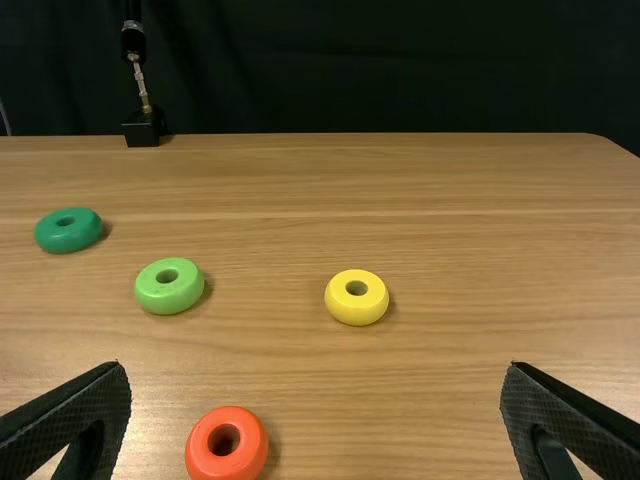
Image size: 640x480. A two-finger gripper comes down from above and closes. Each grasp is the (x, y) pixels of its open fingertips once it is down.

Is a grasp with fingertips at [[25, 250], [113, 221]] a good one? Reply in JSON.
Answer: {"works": true}

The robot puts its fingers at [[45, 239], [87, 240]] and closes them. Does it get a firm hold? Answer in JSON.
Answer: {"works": false, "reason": "too_narrow"}

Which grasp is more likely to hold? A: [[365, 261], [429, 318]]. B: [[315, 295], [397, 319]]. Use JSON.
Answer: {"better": "B", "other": "misses"}

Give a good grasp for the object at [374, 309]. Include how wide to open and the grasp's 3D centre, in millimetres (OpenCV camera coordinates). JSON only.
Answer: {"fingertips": [[312, 299], [400, 309]], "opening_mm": 69, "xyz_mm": [33, 49, 304]}

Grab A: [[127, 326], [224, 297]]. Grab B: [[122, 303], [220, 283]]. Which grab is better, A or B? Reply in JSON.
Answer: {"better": "B", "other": "slips"}

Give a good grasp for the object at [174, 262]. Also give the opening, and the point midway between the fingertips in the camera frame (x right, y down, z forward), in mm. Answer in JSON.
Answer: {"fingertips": [[124, 306], [215, 278]], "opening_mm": 73, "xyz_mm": [-115, 41, 315]}

